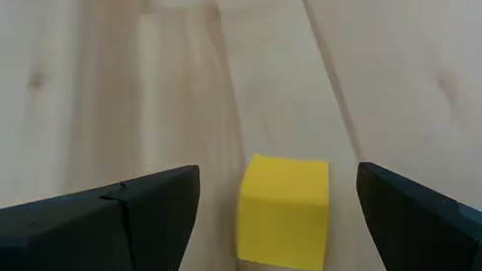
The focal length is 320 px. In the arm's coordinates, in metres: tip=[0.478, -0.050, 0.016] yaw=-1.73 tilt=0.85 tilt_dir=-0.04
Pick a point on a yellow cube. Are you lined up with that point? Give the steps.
Yellow cube: at (284, 210)
Going straight down, the gripper lands at: (278, 179)
Error right in the image ≈ 0.002 m
Error up in the image ≈ -0.011 m
Image right, in the arm's axes = (cos(yaw), sin(yaw)) = (cos(-1.73), sin(-1.73)) = (-0.159, -0.987)
Image up, in the arm's axes = (-sin(yaw), cos(yaw)) = (0.987, -0.159)
Move = error right × image right + error up × image up = 0.002 × (-0.159, -0.987) + (-0.011) × (0.987, -0.159) = (-0.011, 0.000) m
Goal = tip + move = (0.478, -0.050) + (-0.011, 0.000) = (0.467, -0.050) m
Length of the move = √((-0.011)² + 0.000²) = 0.011 m
Lined up (within 0.02 m)? 0.011 < 0.02, so yes
